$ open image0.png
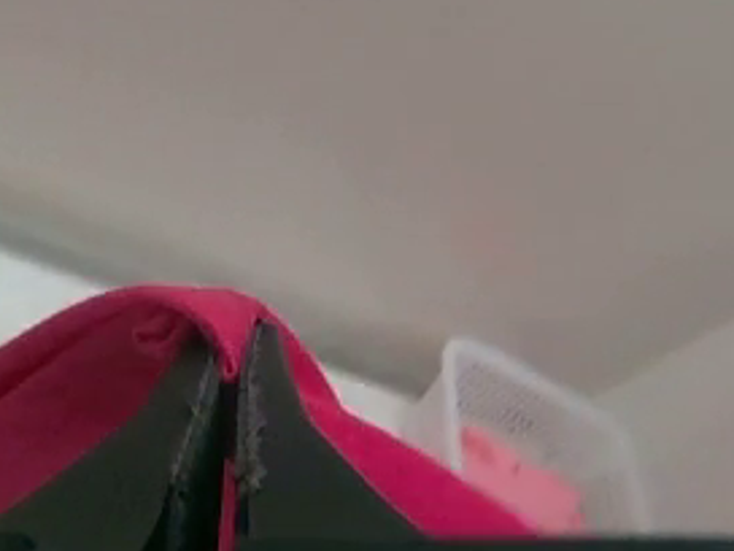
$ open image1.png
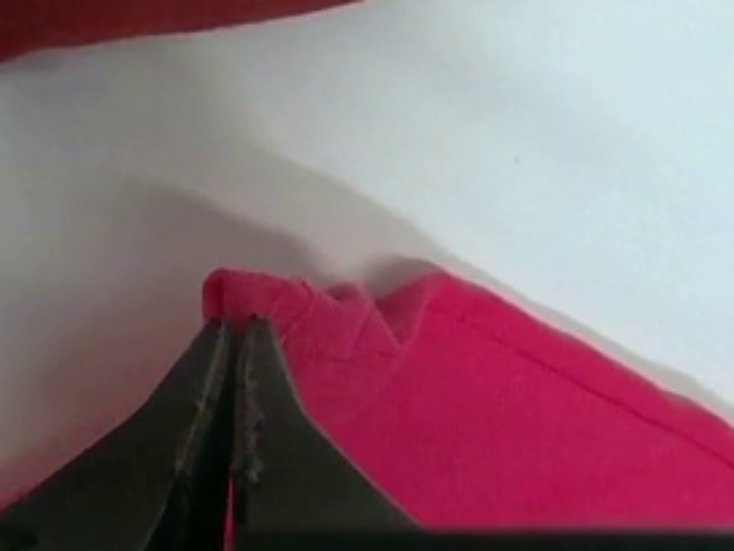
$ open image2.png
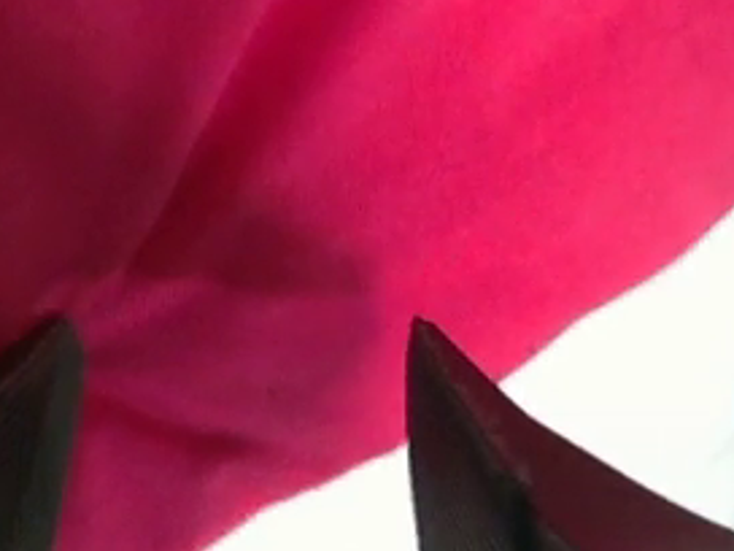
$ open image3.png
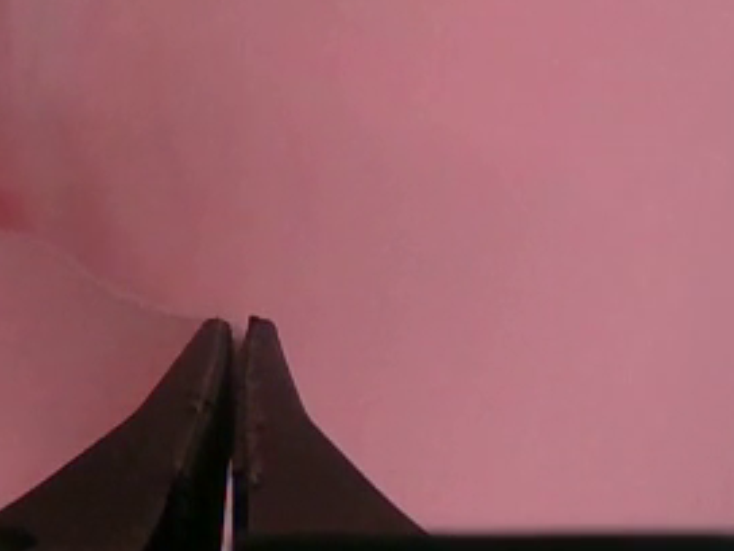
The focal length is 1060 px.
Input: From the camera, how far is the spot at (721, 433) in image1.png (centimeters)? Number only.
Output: 28
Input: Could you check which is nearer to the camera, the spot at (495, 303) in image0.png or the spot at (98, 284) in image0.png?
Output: spot at (98, 284) in image0.png
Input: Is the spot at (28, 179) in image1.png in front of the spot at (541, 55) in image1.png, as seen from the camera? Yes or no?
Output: yes
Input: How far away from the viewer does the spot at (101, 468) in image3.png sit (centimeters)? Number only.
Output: 9
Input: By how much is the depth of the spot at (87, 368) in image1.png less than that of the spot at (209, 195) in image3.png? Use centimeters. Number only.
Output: 6
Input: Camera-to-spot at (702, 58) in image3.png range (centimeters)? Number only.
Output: 33
